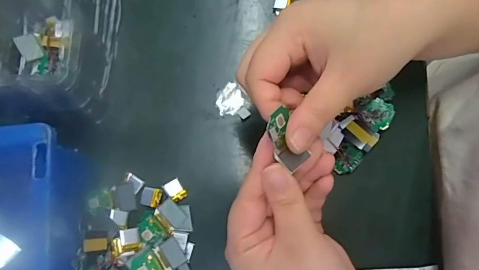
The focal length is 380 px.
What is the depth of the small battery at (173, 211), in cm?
29.9
